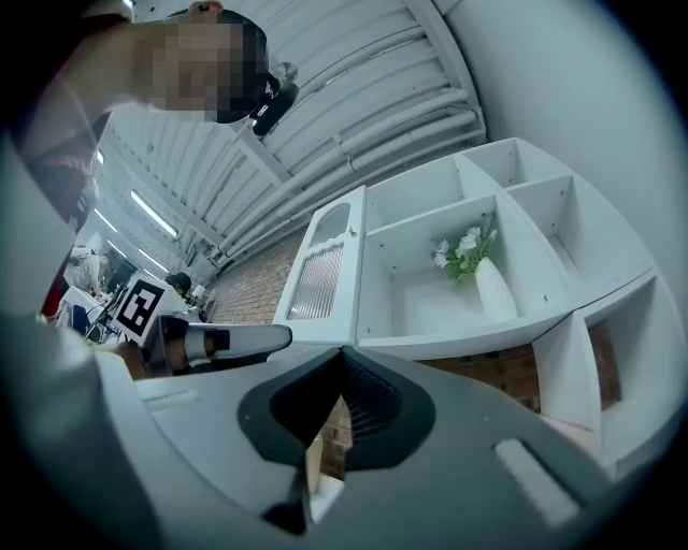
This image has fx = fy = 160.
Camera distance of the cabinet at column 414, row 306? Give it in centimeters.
From the viewpoint of this photo, the cabinet at column 414, row 306 is 52.3 centimeters away.

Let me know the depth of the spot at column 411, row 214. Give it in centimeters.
The range from the camera to the spot at column 411, row 214 is 72.5 centimeters.

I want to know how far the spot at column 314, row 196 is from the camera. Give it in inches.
Along the camera's viewing axis, the spot at column 314, row 196 is 54.9 inches out.

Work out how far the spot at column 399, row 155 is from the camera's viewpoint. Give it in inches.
From the lens, the spot at column 399, row 155 is about 40.5 inches away.

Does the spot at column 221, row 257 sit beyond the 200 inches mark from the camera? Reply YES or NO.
NO

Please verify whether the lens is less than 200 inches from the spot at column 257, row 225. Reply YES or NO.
YES

